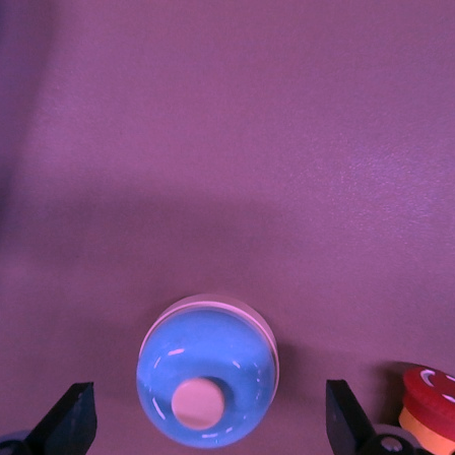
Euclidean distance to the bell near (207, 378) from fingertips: 2.0cm
